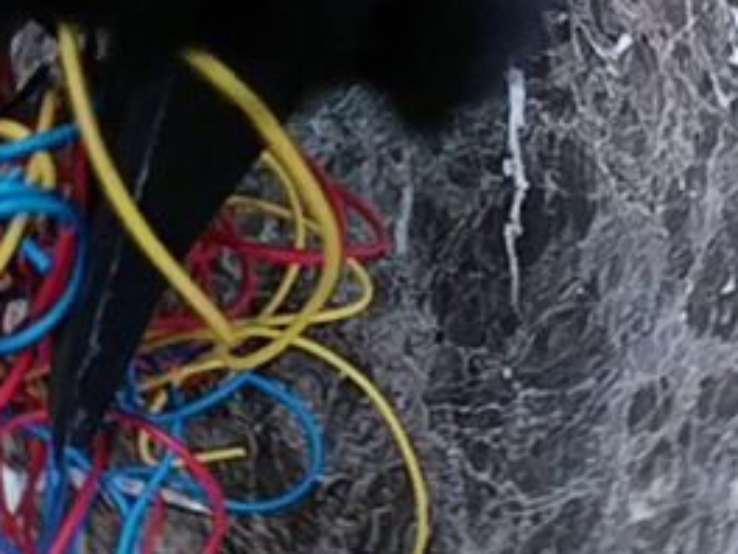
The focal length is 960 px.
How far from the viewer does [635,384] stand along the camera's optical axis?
26.8cm

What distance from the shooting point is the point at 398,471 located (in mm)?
239

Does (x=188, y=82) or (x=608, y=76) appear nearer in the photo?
(x=188, y=82)

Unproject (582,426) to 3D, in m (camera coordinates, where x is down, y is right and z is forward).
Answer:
(0.042, 0.059, 0.260)

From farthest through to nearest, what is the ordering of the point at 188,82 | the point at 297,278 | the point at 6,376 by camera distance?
the point at 297,278
the point at 6,376
the point at 188,82

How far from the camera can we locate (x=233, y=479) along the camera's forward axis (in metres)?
0.223

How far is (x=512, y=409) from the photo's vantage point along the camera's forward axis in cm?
25.3

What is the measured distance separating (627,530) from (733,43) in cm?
15.9

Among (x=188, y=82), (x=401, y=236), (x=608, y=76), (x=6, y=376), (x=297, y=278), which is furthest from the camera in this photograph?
(x=608, y=76)

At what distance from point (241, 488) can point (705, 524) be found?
143 mm

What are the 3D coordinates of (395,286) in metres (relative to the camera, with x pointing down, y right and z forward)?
(0.002, 0.007, 0.243)

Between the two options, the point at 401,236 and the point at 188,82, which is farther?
the point at 401,236

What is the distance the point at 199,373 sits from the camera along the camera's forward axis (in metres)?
0.212

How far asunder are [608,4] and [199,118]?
20.4cm

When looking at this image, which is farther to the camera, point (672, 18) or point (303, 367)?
point (672, 18)

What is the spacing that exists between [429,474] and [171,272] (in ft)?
0.462

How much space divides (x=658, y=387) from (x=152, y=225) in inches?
7.71

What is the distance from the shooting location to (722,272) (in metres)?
0.284

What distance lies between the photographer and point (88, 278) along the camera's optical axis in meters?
0.118

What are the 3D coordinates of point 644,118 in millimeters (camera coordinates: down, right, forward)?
(-46, 83, 278)

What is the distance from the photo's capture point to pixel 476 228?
0.253 metres

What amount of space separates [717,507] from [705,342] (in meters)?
0.051

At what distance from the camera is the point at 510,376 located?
0.253 meters
